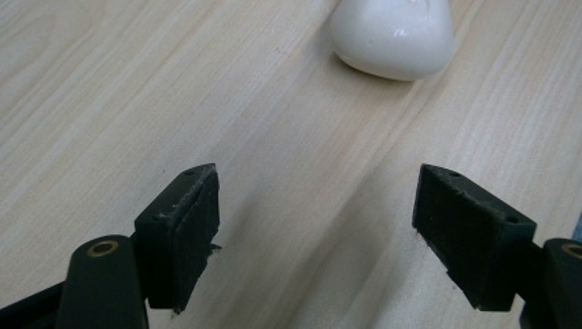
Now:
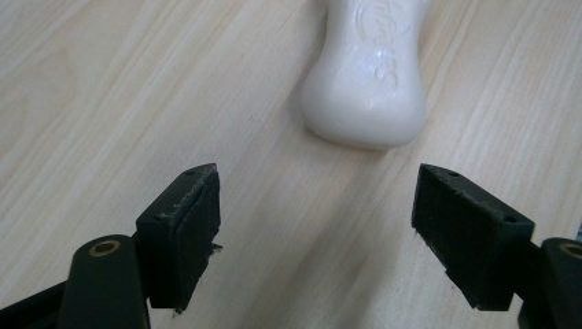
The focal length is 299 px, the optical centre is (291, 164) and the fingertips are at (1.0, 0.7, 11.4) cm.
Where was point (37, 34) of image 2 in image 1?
out of view
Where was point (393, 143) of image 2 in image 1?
[421, 70]
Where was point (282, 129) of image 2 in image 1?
[307, 62]
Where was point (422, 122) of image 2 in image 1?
[451, 53]
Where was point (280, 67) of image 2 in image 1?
[309, 5]
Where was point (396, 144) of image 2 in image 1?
[424, 72]
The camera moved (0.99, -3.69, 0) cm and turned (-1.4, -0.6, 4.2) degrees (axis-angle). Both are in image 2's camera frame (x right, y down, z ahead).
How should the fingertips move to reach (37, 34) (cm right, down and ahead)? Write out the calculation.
Same point in image 1: out of view, so can't triangulate
Depth by eye ~ 15.5 cm
Right of the camera = (x - centre x) * depth / focal length = (37 - 291) * 15.5 / 299 = -13.2 cm
Down from the camera = (y - centre y) * depth / focal length = (34 - 164) * 15.5 / 299 = -6.7 cm
From the fingertips = (right, down, depth) - fingertips = (-13.2, -6.7, 15.5) - (1.0, 0.7, 11.4) = (-14.2, -7.4, 4.1) cm
Is that point where the fingertips would close? no
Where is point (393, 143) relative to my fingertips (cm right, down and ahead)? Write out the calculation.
Same point in image 1: (421, 70)
Lens distortion: small
With the camera's turn undone = (421, 70) rotated by (1.4, 0.6, -4.2) degrees = (418, 52)
Parallax in y = 52 - 143 = -91 px
Pixels from centre = 52 - 164 = -112 px
Depth = (focal length * move down - pixels from centre * move ahead) / parallax = (299 * (-3.69) - (-112) * 0) / (-91) = (-1103.31 - 0) / (-91) = -1103.31 / (-91) = 12.1 cm
Right of the camera = (x - centre x) * depth / focal length = (393 - 291) * 12.1 / 299 = 4.1 cm
Down from the camera = (y - centre y) * depth / focal length = (143 - 164) * 12.1 / 299 = -0.8 cm
From the fingertips = (right, down, depth) - fingertips = (4.1, -0.8, 12.1) - (1.0, 0.7, 11.4) = (3.1, -1.5, 0.7) cm
Is that point where the fingertips would close? maybe
